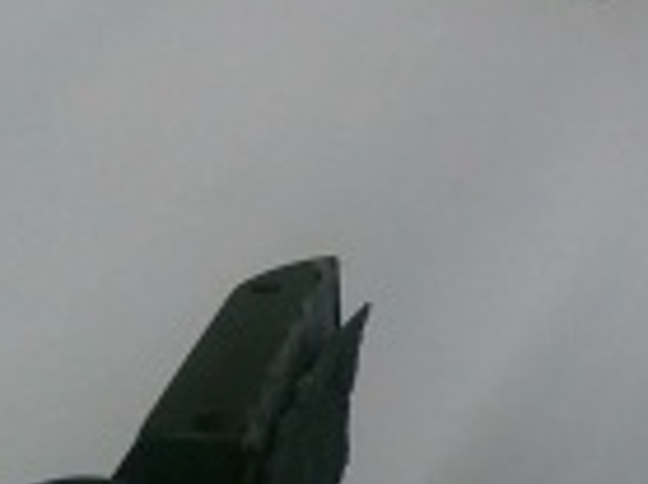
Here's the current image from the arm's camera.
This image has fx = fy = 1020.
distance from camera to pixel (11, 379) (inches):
9
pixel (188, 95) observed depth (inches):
10
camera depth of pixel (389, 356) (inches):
9
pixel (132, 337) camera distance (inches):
9
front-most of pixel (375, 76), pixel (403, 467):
pixel (403, 467)
